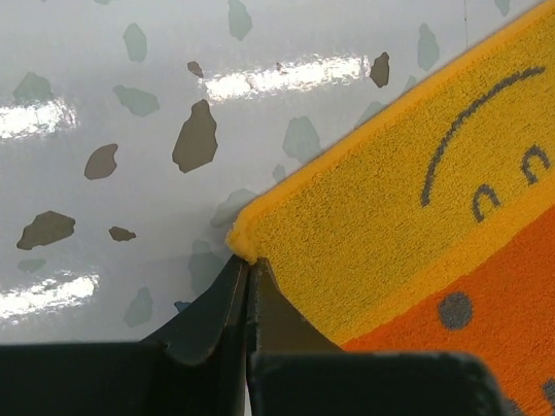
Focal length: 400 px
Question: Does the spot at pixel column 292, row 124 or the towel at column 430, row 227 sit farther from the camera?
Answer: Of the pair the spot at pixel column 292, row 124 and the towel at column 430, row 227, the one farther out is the towel at column 430, row 227.

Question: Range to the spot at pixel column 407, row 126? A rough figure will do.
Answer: The depth of the spot at pixel column 407, row 126 is 0.16 meters.

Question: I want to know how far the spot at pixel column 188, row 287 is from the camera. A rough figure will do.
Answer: The scene depth at the spot at pixel column 188, row 287 is 0.15 meters.

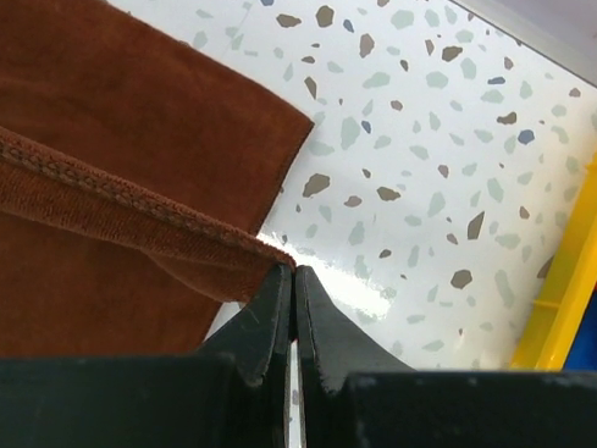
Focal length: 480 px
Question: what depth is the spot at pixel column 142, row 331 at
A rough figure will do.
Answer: In this image, the depth of the spot at pixel column 142, row 331 is roughly 0.35 meters.

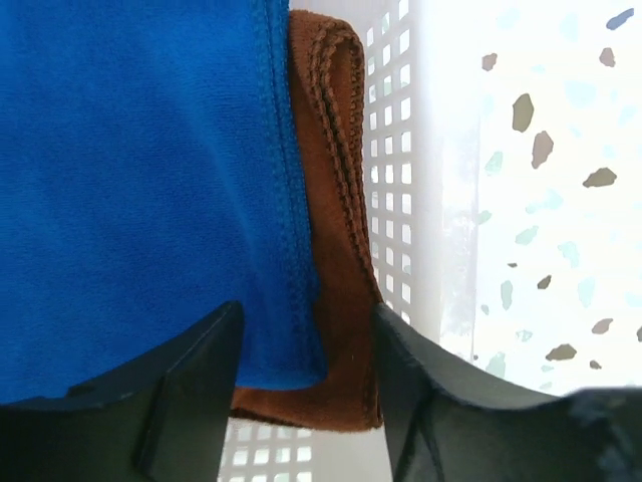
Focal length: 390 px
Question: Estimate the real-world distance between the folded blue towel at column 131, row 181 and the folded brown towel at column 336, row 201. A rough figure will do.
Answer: A straight line from the folded blue towel at column 131, row 181 to the folded brown towel at column 336, row 201 would be 0.08 meters long.

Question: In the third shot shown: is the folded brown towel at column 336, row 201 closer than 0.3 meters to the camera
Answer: Yes

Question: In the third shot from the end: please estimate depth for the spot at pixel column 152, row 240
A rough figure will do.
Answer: The spot at pixel column 152, row 240 is at a depth of 0.14 meters.

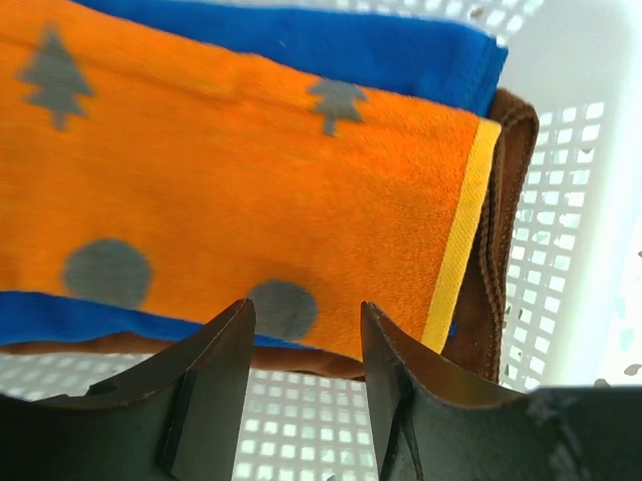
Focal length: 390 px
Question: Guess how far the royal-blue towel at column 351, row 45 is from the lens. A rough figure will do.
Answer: The estimated depth of the royal-blue towel at column 351, row 45 from the camera is 0.18 meters.

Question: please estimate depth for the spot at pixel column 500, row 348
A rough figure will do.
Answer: The spot at pixel column 500, row 348 sits 0.20 meters from the camera.

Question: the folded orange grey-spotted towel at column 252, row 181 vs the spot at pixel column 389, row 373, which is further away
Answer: As for the folded orange grey-spotted towel at column 252, row 181 and the spot at pixel column 389, row 373, the farther away is the folded orange grey-spotted towel at column 252, row 181.

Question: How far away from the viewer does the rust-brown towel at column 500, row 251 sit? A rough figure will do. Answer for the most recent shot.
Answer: The rust-brown towel at column 500, row 251 appears at a camera distance of 0.19 meters.

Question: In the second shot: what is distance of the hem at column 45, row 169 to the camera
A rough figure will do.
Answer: The photo places the hem at column 45, row 169 at a depth of 0.15 meters.

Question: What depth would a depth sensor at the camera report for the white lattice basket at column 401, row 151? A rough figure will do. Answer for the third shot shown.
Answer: Seen from the camera, the white lattice basket at column 401, row 151 lies at a depth of 0.13 meters.

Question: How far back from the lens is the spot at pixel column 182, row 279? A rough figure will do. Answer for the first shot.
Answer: In camera coordinates, the spot at pixel column 182, row 279 has a depth of 0.15 meters.

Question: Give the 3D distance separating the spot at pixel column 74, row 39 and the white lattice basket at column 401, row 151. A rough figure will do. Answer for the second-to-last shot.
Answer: The distance separating the spot at pixel column 74, row 39 and the white lattice basket at column 401, row 151 is roughly 0.12 meters.

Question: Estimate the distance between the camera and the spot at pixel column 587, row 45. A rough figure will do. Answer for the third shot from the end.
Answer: The estimated depth of the spot at pixel column 587, row 45 from the camera is 0.43 meters.

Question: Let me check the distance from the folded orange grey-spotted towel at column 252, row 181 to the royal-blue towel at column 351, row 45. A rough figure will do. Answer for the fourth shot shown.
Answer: The vector from the folded orange grey-spotted towel at column 252, row 181 to the royal-blue towel at column 351, row 45 has a length of 0.08 meters.

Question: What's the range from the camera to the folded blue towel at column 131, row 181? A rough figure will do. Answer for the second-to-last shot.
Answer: The photo places the folded blue towel at column 131, row 181 at a depth of 0.15 meters.

